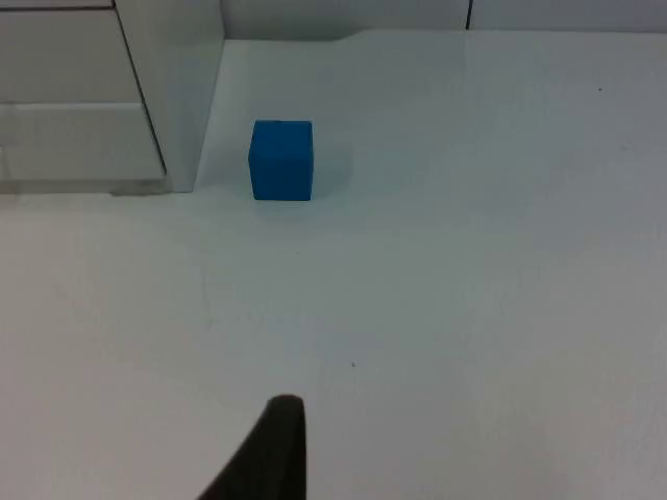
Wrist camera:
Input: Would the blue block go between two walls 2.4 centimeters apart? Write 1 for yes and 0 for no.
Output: 0
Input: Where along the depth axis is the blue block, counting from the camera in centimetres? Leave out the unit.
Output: 52.6
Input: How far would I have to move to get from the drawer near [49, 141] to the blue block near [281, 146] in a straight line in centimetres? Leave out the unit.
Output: 18.5
